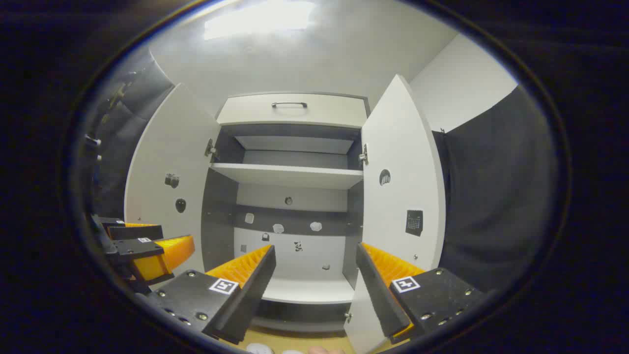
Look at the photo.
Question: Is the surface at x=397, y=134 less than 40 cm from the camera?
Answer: yes

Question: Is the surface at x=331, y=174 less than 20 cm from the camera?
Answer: no

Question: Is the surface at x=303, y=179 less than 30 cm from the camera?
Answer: no

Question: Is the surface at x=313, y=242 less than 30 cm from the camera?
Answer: no

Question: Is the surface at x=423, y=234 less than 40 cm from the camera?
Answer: yes

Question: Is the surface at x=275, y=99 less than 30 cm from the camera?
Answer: no

